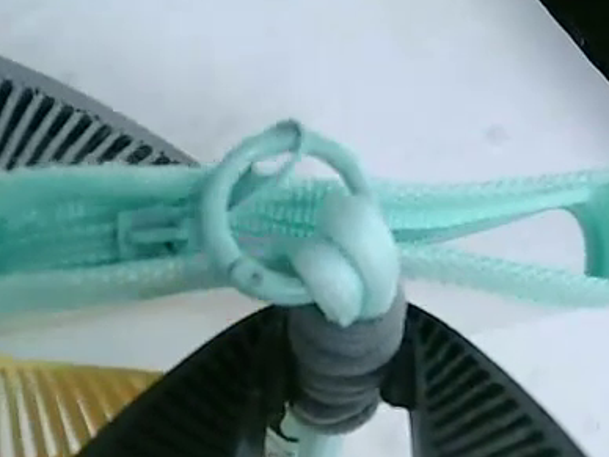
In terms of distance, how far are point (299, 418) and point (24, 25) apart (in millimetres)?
289

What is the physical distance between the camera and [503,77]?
0.440 meters

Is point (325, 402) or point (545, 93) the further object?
point (545, 93)

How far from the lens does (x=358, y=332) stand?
0.378ft

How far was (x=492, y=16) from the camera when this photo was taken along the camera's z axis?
46.2cm

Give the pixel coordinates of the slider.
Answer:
[151, 230]

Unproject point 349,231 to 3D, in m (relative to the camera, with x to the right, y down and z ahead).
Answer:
(0.007, 0.000, 0.106)

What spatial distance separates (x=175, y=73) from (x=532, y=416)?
0.997 ft

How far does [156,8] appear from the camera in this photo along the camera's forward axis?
380 mm

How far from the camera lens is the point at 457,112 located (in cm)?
41.7

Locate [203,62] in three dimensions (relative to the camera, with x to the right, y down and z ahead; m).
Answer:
(-0.052, -0.087, 0.375)

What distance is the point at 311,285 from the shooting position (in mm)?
107

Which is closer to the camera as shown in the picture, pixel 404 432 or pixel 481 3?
pixel 404 432

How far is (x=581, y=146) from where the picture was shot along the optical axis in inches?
17.19

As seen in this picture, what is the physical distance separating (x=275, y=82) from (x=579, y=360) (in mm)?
222

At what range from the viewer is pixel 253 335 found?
126mm

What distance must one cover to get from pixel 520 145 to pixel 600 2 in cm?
29.5
